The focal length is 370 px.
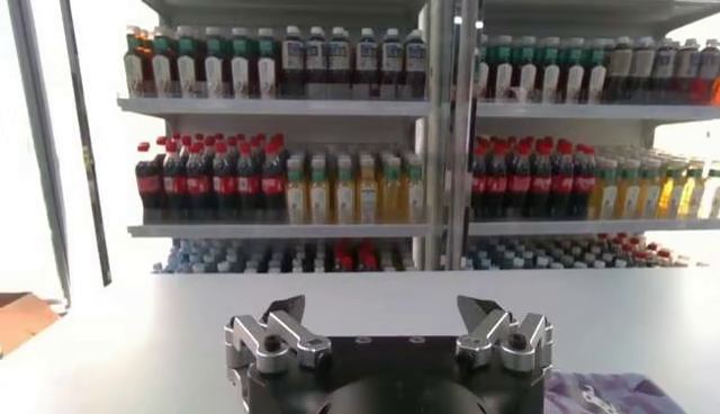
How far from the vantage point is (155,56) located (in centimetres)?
102.1

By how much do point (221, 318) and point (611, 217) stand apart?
1.227 metres

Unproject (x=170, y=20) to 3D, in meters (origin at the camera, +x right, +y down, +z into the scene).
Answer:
(-0.675, -0.683, 1.310)

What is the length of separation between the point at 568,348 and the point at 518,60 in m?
0.960

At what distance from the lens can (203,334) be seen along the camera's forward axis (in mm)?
419

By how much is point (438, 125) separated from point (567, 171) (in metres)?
0.437

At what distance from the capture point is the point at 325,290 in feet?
1.735

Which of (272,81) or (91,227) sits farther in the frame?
(91,227)

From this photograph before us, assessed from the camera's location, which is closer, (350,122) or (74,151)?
(350,122)

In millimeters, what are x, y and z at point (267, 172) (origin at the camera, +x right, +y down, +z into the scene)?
(-269, -117, 1079)

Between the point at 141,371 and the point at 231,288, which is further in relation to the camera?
the point at 231,288

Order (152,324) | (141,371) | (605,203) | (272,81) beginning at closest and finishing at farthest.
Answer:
(141,371)
(152,324)
(272,81)
(605,203)

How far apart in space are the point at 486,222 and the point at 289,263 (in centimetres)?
64.2

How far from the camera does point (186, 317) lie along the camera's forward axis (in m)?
0.452

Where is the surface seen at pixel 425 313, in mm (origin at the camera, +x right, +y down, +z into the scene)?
(84, 128, 473)

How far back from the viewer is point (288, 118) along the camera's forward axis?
4.532 feet

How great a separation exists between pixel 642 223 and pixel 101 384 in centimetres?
140.4

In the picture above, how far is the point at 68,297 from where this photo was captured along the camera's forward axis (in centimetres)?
180.1

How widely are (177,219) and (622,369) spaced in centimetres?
109.7

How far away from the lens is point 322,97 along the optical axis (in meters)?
1.072

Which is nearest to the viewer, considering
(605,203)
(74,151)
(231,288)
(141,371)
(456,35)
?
(141,371)

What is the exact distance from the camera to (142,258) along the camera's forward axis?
1.774m

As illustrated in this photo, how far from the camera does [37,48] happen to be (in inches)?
61.79
